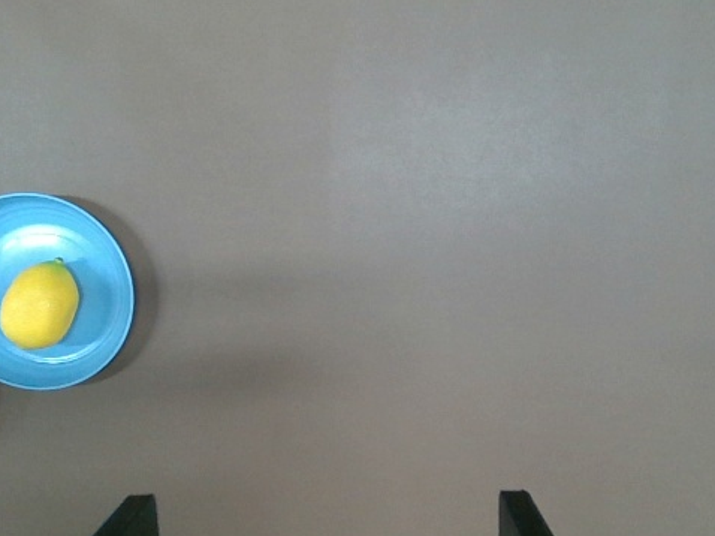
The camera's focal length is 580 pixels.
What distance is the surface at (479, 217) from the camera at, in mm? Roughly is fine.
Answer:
592 millimeters.
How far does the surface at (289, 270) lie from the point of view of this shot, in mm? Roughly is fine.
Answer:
601 millimeters.
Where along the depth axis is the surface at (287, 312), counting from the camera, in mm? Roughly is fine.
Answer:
606 millimeters.
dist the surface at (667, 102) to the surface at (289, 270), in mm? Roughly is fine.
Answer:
417 millimeters.
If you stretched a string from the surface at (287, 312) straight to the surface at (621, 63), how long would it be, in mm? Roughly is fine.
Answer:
417 millimeters.
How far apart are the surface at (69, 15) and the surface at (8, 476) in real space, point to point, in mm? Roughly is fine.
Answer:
490 millimeters.
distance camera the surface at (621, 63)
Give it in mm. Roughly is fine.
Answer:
572 millimeters.
